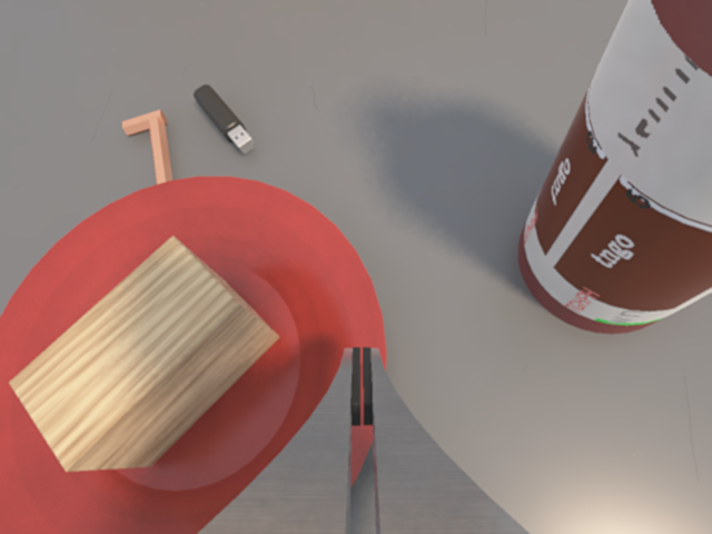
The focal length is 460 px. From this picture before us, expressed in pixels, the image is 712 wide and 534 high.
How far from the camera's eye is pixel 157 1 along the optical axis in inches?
11.89

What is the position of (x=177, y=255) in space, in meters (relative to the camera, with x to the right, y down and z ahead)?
(-0.064, -0.004, 0.165)

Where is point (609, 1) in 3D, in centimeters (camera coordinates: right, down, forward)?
(14.0, -14.7, 25.3)

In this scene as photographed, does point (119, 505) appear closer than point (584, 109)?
No

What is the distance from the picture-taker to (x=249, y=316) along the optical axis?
16.7 centimetres

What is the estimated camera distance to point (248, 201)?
214mm

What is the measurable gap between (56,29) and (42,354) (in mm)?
257

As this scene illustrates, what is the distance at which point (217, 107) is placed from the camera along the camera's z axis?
24.4 cm

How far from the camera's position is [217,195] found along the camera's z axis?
8.56 inches

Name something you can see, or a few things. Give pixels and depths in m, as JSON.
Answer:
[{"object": "plug", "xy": [224, 118], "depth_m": 0.241}, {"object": "plate", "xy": [251, 414], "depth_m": 0.190}, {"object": "hex key", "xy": [157, 140], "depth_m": 0.247}, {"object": "block", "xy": [141, 364], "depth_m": 0.151}]

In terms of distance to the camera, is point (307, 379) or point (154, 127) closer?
point (307, 379)

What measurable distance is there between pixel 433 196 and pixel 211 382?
13.0 cm

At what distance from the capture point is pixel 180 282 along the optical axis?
0.160 m

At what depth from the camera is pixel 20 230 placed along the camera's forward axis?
246 millimetres

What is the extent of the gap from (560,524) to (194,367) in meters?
0.143

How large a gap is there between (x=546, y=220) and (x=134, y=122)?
0.727 feet

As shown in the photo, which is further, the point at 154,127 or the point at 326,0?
the point at 326,0

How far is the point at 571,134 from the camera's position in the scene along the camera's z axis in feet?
0.440
